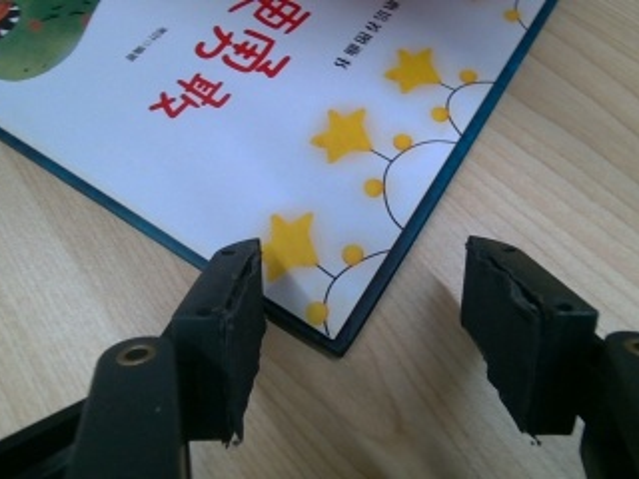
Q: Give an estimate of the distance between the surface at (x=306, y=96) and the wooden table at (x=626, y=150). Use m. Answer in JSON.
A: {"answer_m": 0.099}
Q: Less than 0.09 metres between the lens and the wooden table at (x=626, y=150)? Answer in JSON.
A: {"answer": false}
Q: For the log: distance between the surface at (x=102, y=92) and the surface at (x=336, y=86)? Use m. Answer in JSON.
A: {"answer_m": 0.075}
